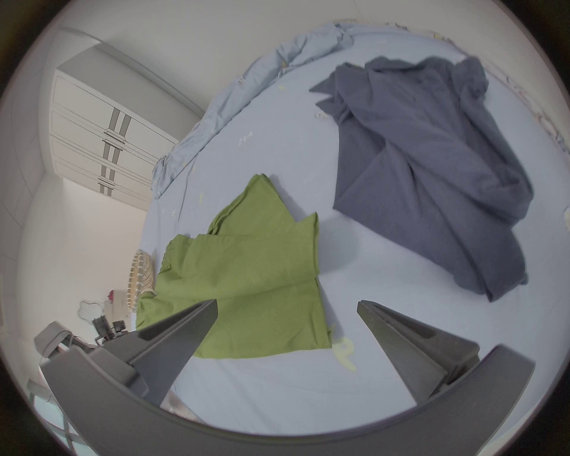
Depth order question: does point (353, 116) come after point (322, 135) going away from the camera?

No

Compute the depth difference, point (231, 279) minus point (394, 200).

Around 3.8 centimetres

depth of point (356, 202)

Around 15.5 centimetres

